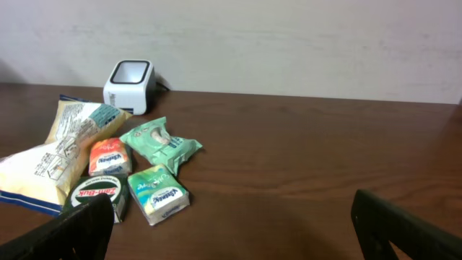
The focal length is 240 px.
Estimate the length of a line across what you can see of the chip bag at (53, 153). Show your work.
True size ~ 18.6 cm
Endpoints: (17, 204), (91, 102)
Size in the image = sqrt((91 - 17)**2 + (204 - 102)**2) = 126 px
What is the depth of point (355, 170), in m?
0.359
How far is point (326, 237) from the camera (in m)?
0.262
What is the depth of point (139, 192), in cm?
27.4
